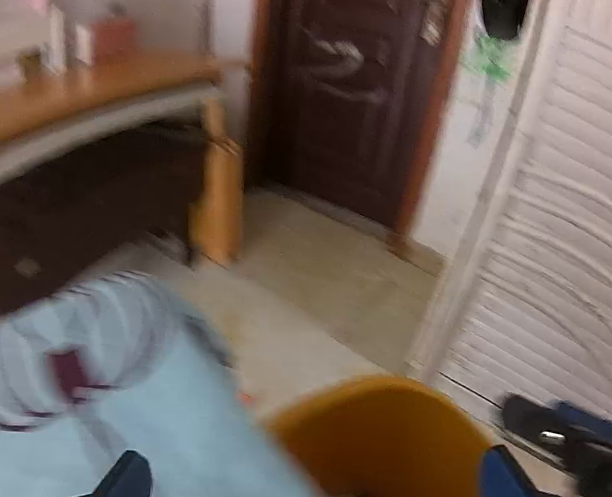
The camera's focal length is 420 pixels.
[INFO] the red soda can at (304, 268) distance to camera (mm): not in this picture
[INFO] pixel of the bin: (398, 455)
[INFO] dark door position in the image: (357, 57)
